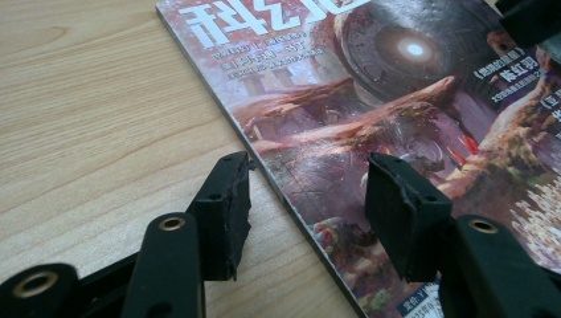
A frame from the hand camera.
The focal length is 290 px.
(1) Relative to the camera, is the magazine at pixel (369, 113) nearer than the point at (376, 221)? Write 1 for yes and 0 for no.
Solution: 0
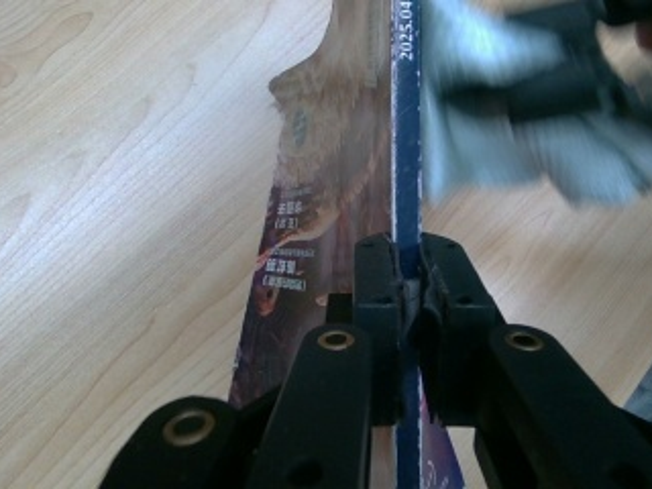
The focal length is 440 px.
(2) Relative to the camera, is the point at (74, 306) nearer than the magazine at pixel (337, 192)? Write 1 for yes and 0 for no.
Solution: 0
